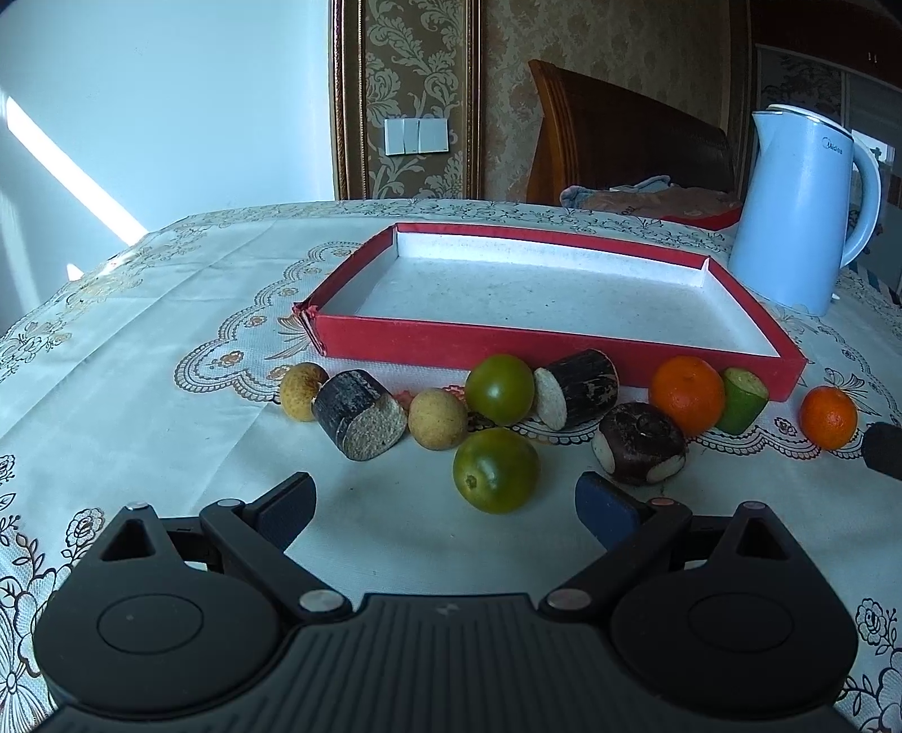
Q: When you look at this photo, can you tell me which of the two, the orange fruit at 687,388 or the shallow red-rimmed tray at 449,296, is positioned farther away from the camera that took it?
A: the shallow red-rimmed tray
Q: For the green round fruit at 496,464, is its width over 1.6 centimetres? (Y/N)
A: Y
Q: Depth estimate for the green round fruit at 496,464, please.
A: 15.3 centimetres
